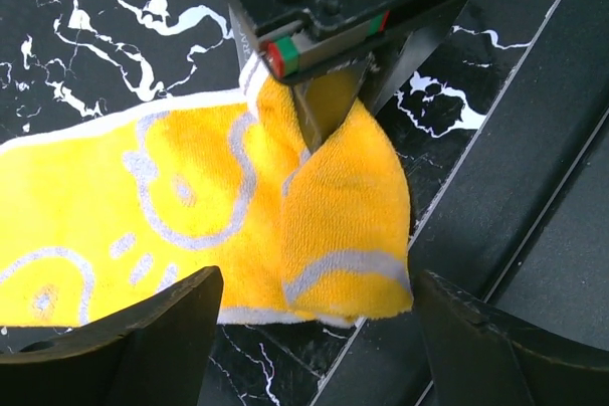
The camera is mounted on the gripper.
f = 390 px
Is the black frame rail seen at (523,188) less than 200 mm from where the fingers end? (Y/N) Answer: Y
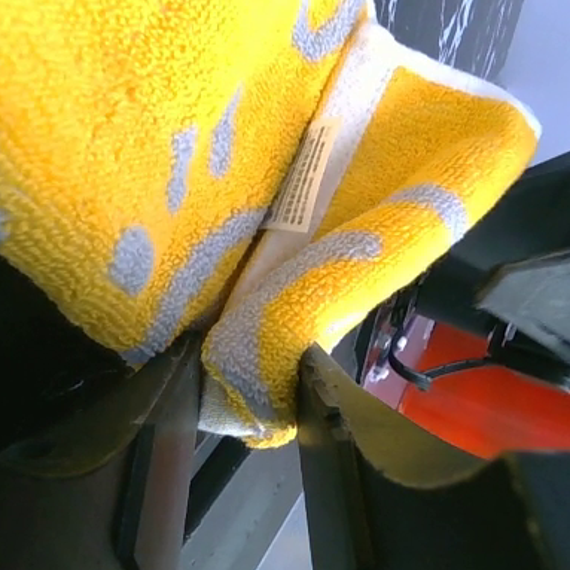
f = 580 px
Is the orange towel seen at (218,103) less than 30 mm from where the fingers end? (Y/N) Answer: N
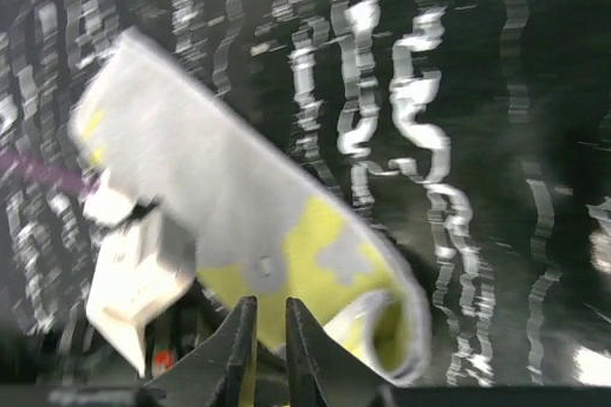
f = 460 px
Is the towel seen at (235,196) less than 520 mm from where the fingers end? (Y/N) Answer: Y
